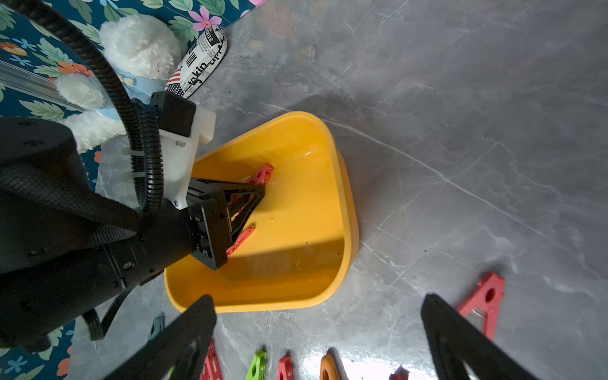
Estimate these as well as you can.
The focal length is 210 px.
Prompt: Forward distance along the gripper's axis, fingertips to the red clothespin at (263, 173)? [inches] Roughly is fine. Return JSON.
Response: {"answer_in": 7}

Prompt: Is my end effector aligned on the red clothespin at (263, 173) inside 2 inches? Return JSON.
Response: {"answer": false}

